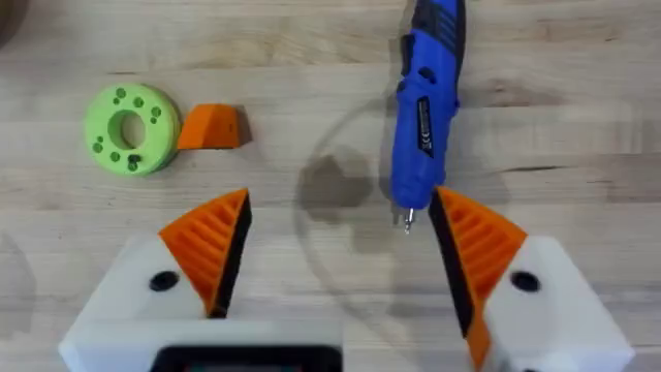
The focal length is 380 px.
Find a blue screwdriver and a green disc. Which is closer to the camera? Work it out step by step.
Blue screwdriver: pixel (435, 40), depth ≈ 31.6 cm
Green disc: pixel (122, 99), depth ≈ 35.7 cm
Depths: 31.6 < 35.7
Closer to the camera: blue screwdriver
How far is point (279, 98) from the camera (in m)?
0.37
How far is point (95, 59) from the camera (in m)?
0.38
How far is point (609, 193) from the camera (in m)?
0.35
